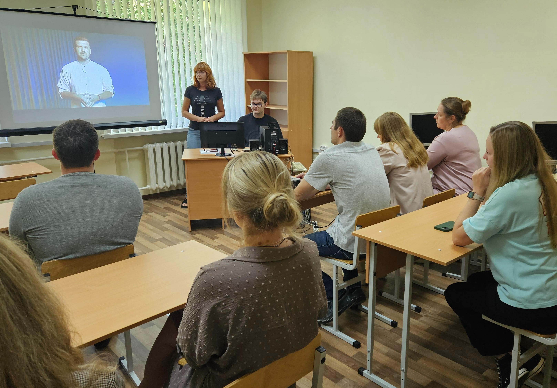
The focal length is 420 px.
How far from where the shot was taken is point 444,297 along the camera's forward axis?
2980 mm

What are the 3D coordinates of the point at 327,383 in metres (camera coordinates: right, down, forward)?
(0.25, 0.96, 2.12)

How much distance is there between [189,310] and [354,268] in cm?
144

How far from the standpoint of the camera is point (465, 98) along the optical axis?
4.29m

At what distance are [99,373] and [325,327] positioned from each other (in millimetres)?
1874

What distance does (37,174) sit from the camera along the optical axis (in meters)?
3.60

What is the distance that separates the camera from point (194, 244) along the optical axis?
206 centimetres

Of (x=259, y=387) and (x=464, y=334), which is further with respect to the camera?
(x=464, y=334)

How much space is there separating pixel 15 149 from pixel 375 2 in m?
4.47

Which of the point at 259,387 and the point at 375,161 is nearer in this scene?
the point at 259,387

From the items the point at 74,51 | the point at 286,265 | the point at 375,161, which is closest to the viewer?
the point at 286,265

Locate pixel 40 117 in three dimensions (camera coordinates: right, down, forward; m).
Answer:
(-2.65, -0.85, 4.64)

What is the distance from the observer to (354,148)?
2510mm

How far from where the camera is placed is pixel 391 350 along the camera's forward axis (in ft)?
7.80

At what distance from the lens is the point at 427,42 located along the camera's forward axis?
14.8 feet

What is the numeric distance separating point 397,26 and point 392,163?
2543mm

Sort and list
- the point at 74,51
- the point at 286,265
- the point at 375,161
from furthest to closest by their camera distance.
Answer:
the point at 74,51 > the point at 375,161 > the point at 286,265

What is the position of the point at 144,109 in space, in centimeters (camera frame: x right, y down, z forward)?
(-173, -109, 536)

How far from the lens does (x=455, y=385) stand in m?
2.07

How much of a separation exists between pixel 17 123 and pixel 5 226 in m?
2.76

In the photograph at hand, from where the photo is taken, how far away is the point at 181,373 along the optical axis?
132 cm

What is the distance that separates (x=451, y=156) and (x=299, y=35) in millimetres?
3464

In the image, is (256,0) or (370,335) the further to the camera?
(256,0)
